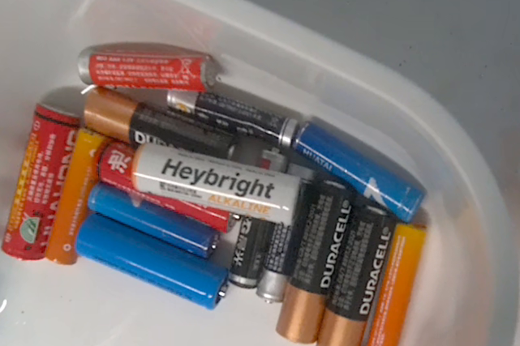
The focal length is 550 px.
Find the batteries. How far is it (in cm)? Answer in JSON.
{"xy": [218, 202], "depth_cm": 16.4}
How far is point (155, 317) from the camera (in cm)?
19.3
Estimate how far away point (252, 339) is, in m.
0.191
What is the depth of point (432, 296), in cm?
17.5
